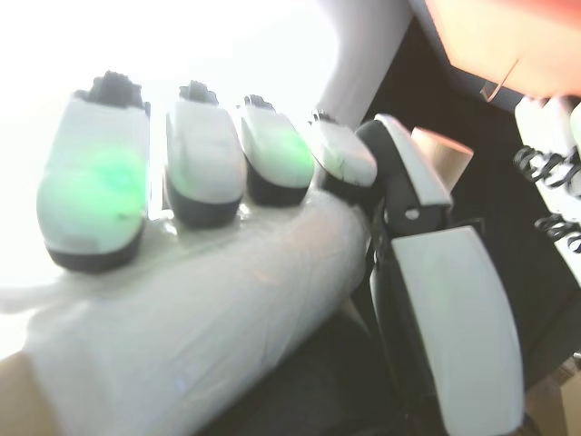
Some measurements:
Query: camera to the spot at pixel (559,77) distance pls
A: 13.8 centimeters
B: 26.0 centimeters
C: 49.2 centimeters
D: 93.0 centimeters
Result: A
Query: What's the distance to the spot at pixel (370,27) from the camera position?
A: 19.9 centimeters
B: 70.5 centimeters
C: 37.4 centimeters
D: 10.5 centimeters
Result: C
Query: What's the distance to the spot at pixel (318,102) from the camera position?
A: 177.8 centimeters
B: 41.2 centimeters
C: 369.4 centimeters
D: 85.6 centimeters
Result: B
